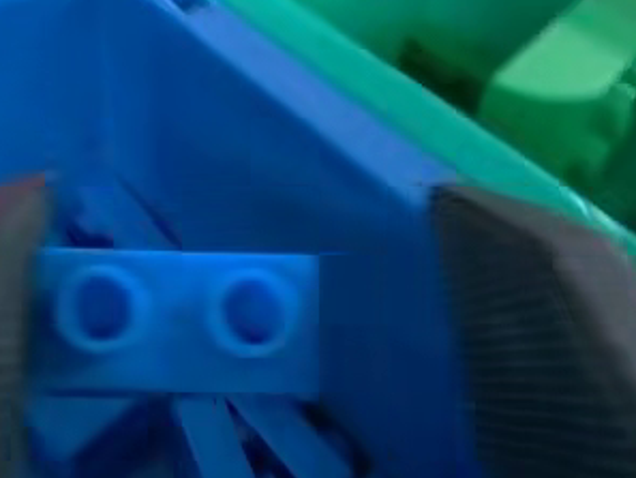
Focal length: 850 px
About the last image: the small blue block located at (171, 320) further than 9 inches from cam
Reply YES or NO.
NO
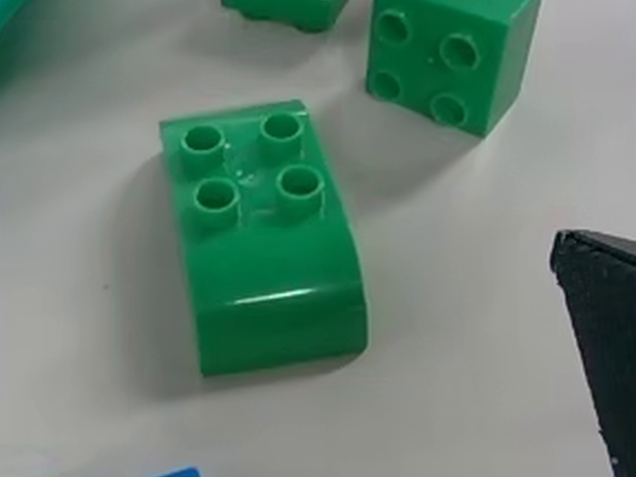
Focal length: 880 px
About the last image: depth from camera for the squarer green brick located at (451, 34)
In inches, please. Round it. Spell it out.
eight inches
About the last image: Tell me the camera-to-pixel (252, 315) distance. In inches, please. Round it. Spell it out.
six inches
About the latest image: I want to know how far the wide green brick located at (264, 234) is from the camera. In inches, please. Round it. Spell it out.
six inches
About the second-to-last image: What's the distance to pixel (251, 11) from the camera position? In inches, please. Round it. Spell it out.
six inches
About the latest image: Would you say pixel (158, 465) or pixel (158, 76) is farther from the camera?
pixel (158, 76)
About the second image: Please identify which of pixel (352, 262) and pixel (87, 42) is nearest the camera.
pixel (352, 262)
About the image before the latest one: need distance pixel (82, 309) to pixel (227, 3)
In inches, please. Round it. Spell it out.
three inches
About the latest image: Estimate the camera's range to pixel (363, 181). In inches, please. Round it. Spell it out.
eight inches
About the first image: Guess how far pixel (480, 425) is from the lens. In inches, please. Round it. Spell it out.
four inches
